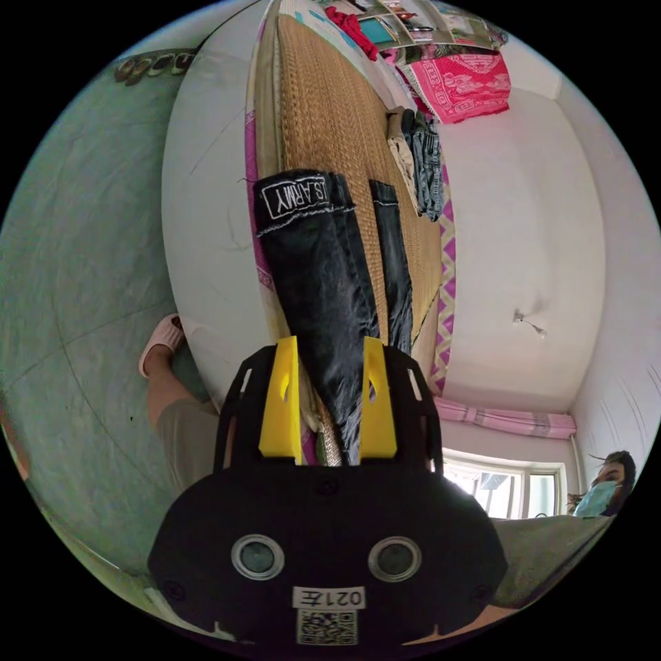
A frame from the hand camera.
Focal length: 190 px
Input: How much farther away does pixel (501, 306) sit than pixel (255, 337)? No need to be exact.
Output: The gap is 1503 millimetres.
Input: How much farther away does pixel (372, 216) sit than pixel (348, 312)? No need to be exact.
Output: The gap is 68 millimetres.
Input: How much farther away does pixel (467, 308) sit than pixel (306, 430)? No need to be exact.
Output: The gap is 1739 millimetres.
